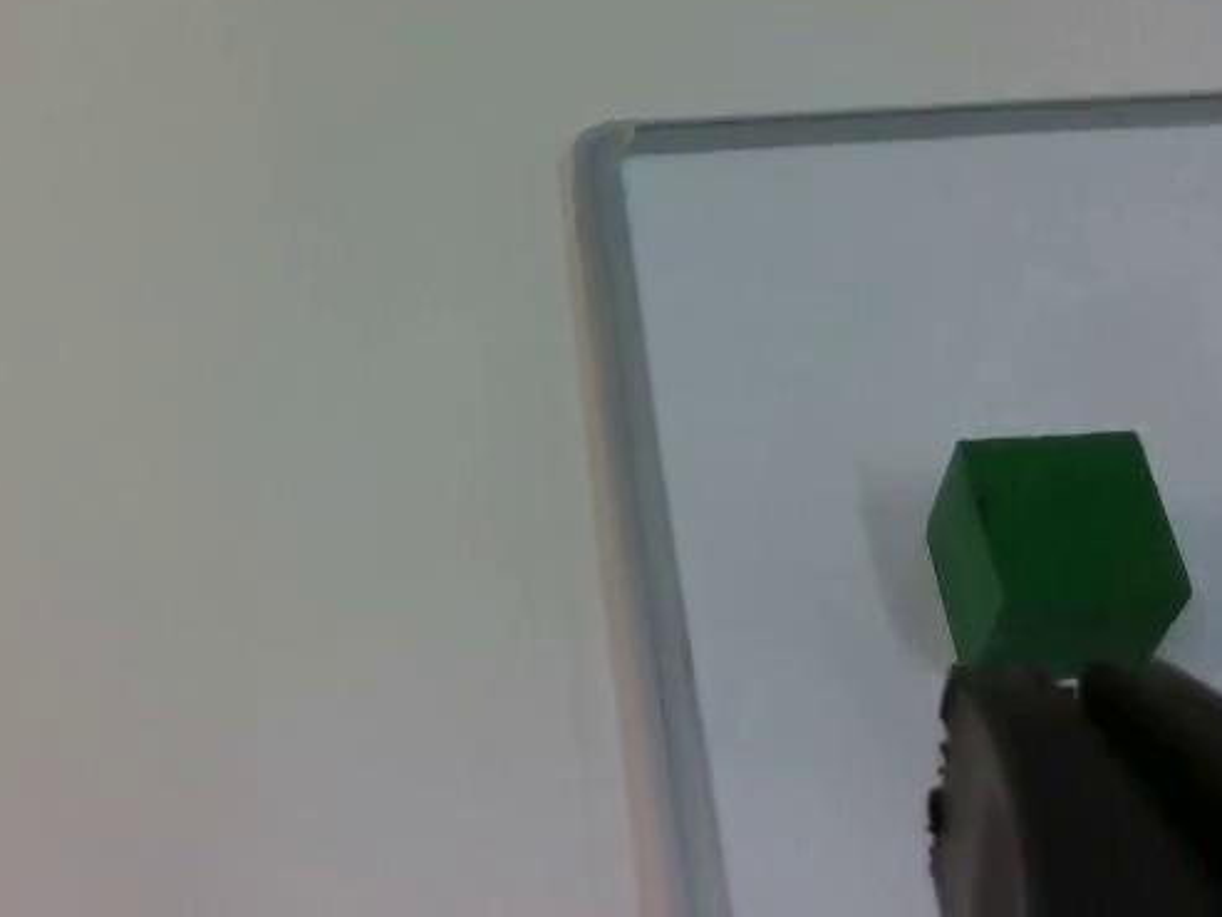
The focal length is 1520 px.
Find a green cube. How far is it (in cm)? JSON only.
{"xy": [1054, 546], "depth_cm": 39.3}
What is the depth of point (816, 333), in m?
0.500
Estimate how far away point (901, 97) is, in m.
0.567
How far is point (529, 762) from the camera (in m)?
0.411
